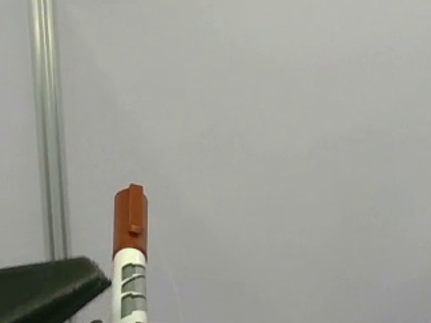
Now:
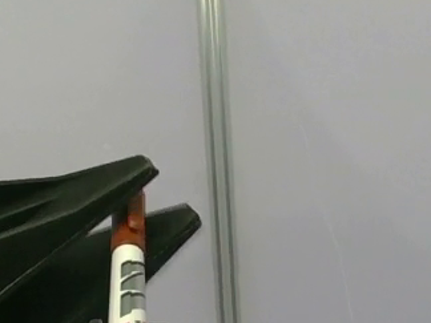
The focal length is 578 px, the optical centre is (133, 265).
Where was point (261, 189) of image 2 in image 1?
[98, 227]
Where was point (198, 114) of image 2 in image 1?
[34, 150]
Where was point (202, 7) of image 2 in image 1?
[37, 42]
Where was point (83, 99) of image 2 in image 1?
out of view
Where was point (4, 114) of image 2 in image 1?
out of view
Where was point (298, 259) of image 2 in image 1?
hidden
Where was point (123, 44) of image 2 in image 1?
out of view
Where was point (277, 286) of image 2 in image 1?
out of view
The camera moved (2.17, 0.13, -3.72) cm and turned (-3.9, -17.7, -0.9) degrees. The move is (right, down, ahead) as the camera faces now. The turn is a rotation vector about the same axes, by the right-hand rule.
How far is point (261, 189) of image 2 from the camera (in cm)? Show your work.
Same point in image 1: (98, 227)
Lens distortion: small
Without the rotation = (98, 227) rotated by (3.9, 17.7, 0.9) degrees = (281, 186)
Shift in x = 281 - 261 = 20 px
Pixels from centre = 281 - 133 = 148 px
Depth = (focal length * move right - pixels from centre * move ahead) / shift = (578 * 2.17 - 148 * (-3.72)) / 20 = (1254.26 - (-550.56)) / 20 = 1804.82 / 20 = 90.2 cm
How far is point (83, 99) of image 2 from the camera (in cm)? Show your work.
Same point in image 1: out of view, so can't triangulate
Depth by eye ~ 82.8 cm
